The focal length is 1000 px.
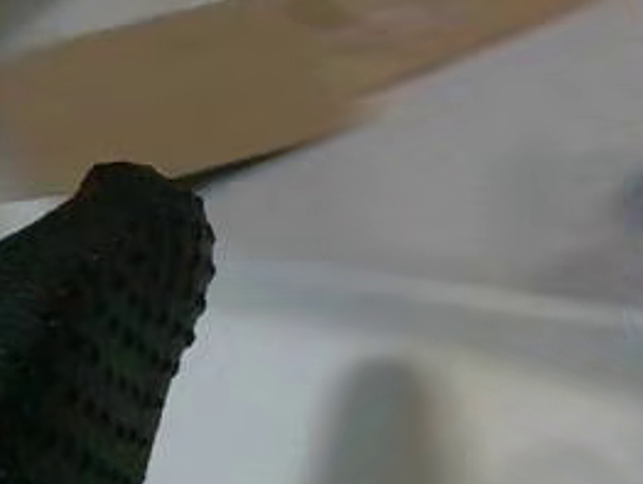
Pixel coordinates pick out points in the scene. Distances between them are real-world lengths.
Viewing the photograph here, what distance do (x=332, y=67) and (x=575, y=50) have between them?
0.060 meters

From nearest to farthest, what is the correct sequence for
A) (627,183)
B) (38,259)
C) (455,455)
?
(38,259) → (455,455) → (627,183)

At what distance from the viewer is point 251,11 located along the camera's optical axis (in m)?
0.251

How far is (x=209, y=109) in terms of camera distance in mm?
224

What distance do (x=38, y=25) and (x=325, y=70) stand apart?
0.086 m

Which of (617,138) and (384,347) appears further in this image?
(617,138)

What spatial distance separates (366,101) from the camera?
0.231m

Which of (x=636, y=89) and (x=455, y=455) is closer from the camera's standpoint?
(x=455, y=455)

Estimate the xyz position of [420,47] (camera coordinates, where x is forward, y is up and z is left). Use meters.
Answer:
(0.241, 0.048, -0.024)

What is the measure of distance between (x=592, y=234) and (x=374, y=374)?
0.231 ft

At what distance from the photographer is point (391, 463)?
0.444 feet

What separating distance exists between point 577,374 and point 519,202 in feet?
0.227

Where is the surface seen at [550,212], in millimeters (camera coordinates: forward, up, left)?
(200, 6, -47)

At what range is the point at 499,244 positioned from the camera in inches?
7.73

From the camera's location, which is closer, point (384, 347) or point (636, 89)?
point (384, 347)

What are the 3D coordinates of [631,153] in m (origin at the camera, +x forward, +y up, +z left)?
(0.209, 0.019, -0.067)

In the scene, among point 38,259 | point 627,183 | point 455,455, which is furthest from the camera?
point 627,183

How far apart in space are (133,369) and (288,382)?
6.3cm

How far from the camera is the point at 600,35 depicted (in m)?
0.239

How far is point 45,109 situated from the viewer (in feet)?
0.713

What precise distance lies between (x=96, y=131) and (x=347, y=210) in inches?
2.17

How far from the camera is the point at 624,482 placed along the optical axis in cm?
12.8

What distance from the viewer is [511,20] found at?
0.246 metres
